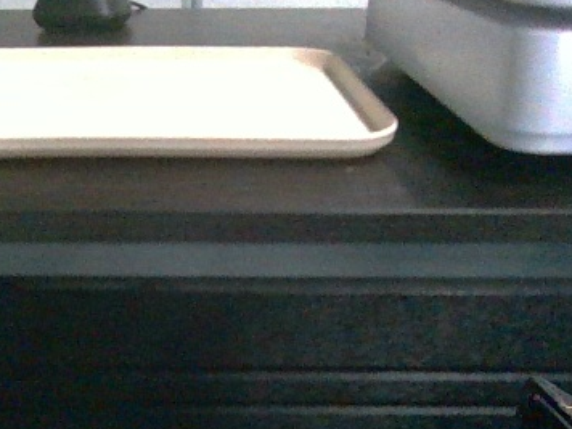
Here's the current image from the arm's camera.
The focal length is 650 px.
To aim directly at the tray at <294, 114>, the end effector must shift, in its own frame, down.
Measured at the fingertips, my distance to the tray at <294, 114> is 333 millimetres.
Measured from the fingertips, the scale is 258 millimetres away.
